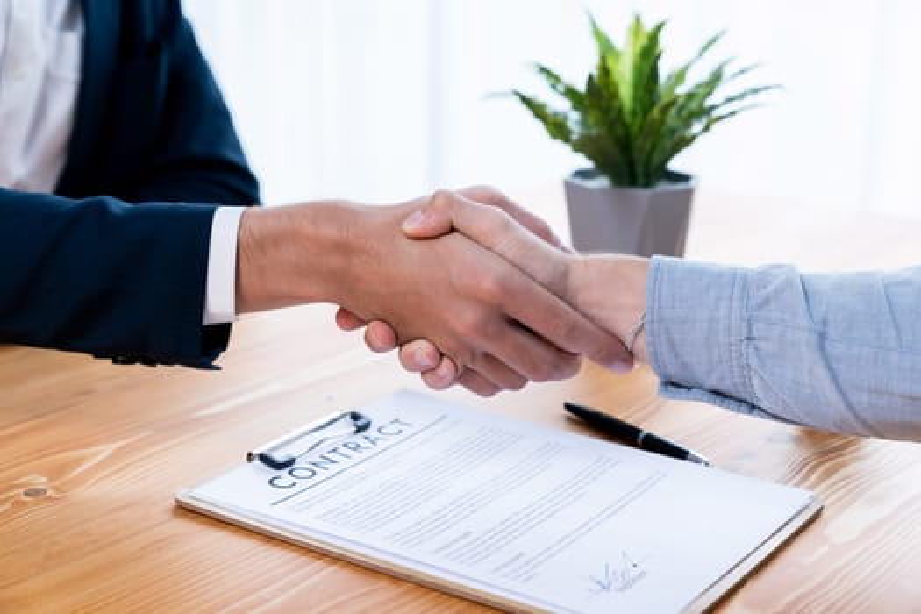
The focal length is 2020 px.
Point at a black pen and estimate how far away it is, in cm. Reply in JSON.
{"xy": [634, 434], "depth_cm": 115.5}
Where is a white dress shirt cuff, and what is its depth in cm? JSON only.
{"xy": [221, 267], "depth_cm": 125.3}
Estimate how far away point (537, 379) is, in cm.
124.6
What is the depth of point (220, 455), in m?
1.13
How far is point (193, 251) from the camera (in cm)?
124.0
